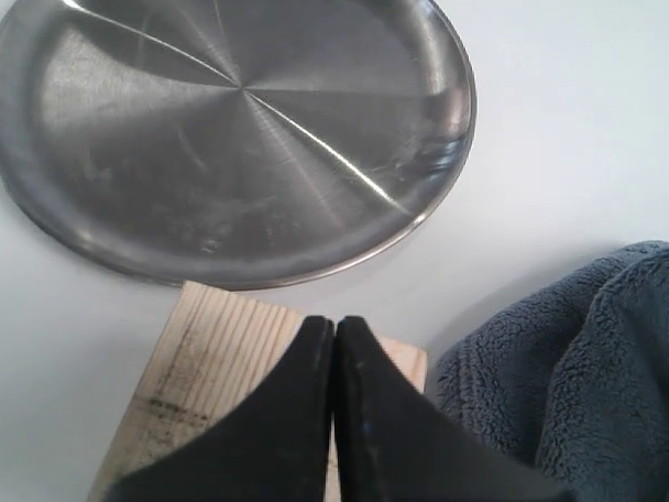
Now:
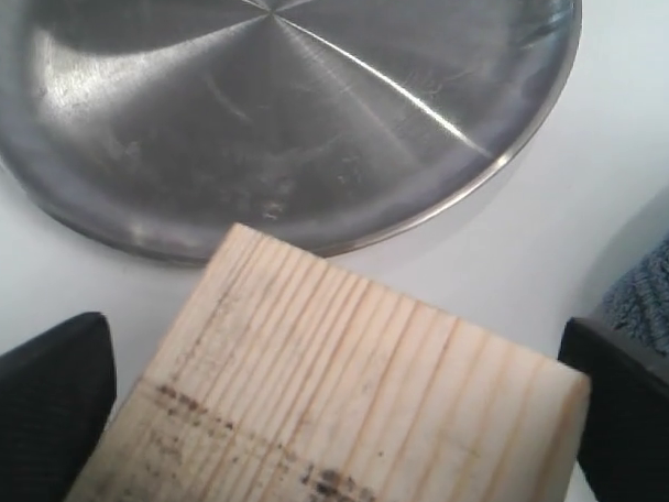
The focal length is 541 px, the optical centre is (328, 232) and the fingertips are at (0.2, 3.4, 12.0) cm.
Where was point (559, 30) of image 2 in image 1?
[453, 153]
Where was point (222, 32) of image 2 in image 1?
[198, 94]
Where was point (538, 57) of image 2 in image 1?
[435, 169]
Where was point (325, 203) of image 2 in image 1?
[252, 247]
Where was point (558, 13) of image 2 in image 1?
[454, 141]
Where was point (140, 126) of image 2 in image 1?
[115, 155]
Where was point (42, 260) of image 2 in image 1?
[13, 255]
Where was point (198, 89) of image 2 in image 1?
[169, 135]
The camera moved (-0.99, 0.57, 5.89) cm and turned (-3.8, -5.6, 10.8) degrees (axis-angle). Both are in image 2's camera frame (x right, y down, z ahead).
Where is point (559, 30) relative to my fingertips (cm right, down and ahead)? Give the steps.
Same point in image 1: (453, 153)
Lens distortion: small
With the camera's turn undone = (453, 153) rotated by (3.8, 5.6, -10.8) degrees = (491, 85)
Shift in x = 491 - 559 = -68 px
Pixels from centre = 491 - 328 = 163 px
Depth = (focal length × move right - pixels from centre × move ahead) / shift = (541 × (-0.99) - 163 × 5.89) / (-68) = (-535.59 - 960.07) / (-68) = -1495.66 / (-68) = 22.0 cm
Right of the camera = (x - centre x) × depth / focal length = (559 - 328) × 22.0 / 541 = 9.4 cm
Down from the camera = (y - centre y) × depth / focal length = (30 - 232) × 22.0 / 541 = -8.2 cm
From the fingertips = (right, down, depth) - fingertips = (9.4, -8.2, 22.0) - (0.2, 3.4, 12.0) = (9.2, -11.6, 10.0) cm
Would the fingertips close on that exact spot? no
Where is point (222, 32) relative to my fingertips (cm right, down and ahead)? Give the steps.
Same point in image 1: (198, 94)
Lens distortion: small
With the camera's turn undone = (198, 94) rotated by (3.8, 5.6, -10.8) degrees = (224, 81)
Shift in y = 81 - 32 = 49 px
Pixels from centre = 81 - 232 = -151 px
Depth = (focal length × move down - pixels from centre × move ahead) / shift = (541 × 0.57 - (-151) × 5.89) / 49 = (308.37 - (-889.39)) / 49 = 1197.76 / 49 = 24.4 cm
Right of the camera = (x - centre x) × depth / focal length = (222 - 328) × 24.4 / 541 = -4.8 cm
Down from the camera = (y - centre y) × depth / focal length = (32 - 232) × 24.4 / 541 = -9.0 cm
From the fingertips = (right, down, depth) - fingertips = (-4.8, -9.0, 24.4) - (0.2, 3.4, 12.0) = (-5.0, -12.4, 12.4) cm
Would the fingertips close on that exact spot? no
